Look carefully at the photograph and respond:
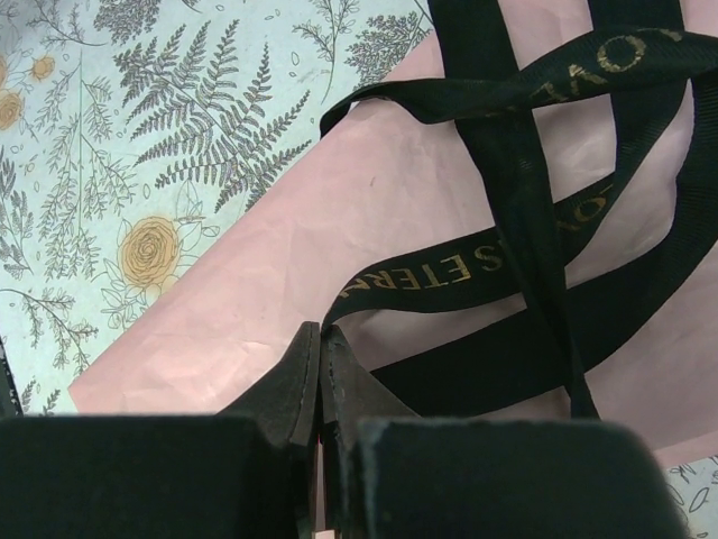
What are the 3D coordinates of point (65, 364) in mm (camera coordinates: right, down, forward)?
(-163, 53, 256)

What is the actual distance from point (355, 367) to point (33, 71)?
1.142ft

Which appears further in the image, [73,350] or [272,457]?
[73,350]

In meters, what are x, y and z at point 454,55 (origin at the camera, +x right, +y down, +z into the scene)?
(0.035, -0.079, 0.183)

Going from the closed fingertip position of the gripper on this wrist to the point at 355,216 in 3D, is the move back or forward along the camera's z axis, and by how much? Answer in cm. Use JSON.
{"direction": "forward", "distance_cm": 2.3}

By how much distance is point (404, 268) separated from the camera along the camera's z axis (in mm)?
162

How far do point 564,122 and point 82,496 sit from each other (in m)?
0.175

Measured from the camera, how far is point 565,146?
16.7 centimetres

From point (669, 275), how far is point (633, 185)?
31 mm

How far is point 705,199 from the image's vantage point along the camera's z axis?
0.159 m

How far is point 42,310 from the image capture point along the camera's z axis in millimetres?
269

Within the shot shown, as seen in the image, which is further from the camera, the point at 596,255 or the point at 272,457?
the point at 596,255

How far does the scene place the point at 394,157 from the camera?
0.175 metres

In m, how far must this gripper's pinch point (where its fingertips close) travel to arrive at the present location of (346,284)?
0.019

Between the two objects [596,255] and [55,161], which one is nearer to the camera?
[596,255]

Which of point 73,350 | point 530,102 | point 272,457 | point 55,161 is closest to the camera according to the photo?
point 272,457

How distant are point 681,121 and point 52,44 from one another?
0.367 metres

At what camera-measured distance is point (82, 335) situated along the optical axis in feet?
0.843

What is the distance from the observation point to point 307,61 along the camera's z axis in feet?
0.825

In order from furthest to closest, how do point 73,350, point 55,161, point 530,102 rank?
point 55,161 > point 73,350 > point 530,102

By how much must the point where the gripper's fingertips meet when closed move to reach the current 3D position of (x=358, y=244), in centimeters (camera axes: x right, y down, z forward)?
(1.1, -2.9, 2.0)

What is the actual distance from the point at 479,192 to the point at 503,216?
1.2 centimetres

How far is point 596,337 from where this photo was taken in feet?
0.532

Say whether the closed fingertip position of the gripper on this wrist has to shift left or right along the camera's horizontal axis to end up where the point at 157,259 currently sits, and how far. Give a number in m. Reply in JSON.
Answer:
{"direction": "left", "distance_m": 0.096}

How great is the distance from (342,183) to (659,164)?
0.338 ft

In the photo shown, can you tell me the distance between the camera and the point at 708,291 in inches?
6.42

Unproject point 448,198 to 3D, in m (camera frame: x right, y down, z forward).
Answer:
(0.030, -0.024, 0.168)
